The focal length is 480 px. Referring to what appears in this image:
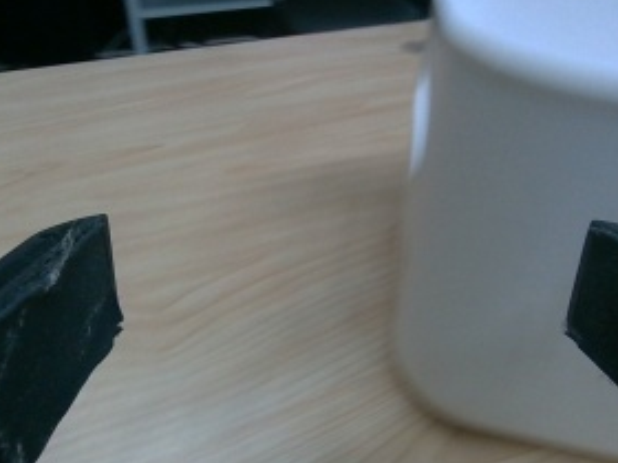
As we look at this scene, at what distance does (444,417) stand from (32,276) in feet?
0.585

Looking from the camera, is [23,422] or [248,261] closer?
[23,422]

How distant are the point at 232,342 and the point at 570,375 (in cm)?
13.9

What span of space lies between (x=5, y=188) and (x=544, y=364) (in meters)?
0.324

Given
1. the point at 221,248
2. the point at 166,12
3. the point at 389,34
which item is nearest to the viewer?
the point at 221,248

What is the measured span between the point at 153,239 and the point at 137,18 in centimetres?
176.2

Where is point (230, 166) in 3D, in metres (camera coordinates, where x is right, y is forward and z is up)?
(-0.056, 0.339, 0.046)

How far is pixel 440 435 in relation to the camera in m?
0.195

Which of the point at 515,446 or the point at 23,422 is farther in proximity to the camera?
the point at 515,446

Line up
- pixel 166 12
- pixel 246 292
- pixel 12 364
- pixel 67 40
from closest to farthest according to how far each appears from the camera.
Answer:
pixel 12 364, pixel 246 292, pixel 67 40, pixel 166 12

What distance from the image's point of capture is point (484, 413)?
0.189 meters

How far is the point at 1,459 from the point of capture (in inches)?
2.31

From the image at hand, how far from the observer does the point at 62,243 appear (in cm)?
7.5

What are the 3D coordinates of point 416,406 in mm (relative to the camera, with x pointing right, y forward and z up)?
(45, 204, -74)

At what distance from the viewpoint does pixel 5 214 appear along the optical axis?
0.288 meters

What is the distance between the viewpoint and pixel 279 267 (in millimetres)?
264

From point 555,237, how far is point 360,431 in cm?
10.8

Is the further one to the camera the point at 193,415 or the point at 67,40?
the point at 67,40

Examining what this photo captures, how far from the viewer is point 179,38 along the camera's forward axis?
2168 mm

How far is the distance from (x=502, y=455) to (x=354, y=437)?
0.190ft

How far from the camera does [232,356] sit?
21.9cm

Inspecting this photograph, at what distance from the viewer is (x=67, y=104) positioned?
1.332 ft

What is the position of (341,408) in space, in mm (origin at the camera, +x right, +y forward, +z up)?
(13, 202, -74)
